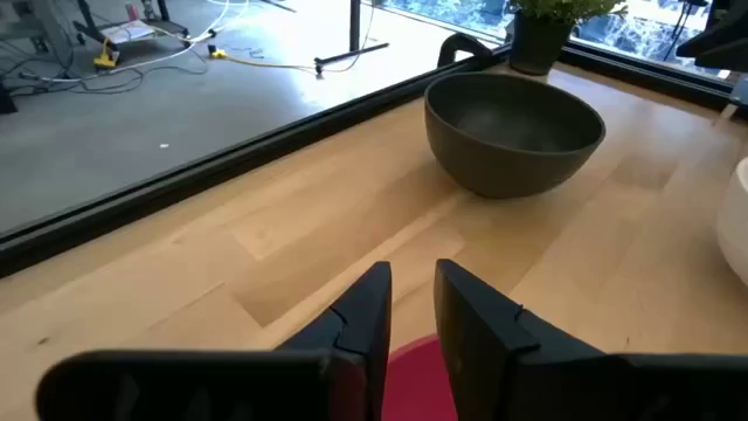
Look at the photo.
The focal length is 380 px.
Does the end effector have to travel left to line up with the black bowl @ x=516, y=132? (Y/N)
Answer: N
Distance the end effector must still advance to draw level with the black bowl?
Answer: 11.7 in in the pointing direction.
